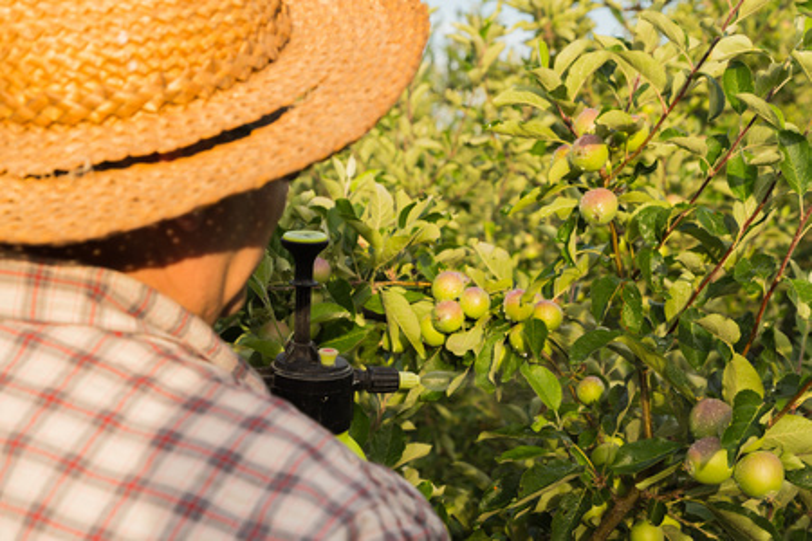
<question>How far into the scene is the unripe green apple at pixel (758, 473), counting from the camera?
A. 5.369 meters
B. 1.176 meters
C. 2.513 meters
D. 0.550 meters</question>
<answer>B.</answer>
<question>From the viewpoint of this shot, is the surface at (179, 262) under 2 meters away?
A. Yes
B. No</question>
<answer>A.</answer>
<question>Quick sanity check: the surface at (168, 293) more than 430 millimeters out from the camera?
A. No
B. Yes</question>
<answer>B.</answer>
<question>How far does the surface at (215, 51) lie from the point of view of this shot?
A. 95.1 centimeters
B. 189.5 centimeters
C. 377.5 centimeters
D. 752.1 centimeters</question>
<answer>A.</answer>
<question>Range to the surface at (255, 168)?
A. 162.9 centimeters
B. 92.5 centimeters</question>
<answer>B.</answer>
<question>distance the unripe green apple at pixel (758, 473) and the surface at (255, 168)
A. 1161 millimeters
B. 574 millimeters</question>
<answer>B.</answer>
